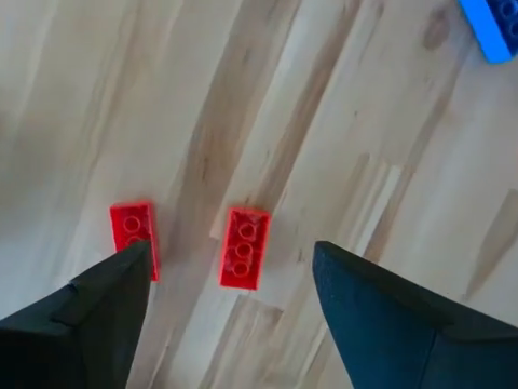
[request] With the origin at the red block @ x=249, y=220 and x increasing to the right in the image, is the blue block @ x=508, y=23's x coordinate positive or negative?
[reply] positive
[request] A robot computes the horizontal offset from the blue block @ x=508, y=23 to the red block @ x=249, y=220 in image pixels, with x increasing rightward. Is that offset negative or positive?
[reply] negative
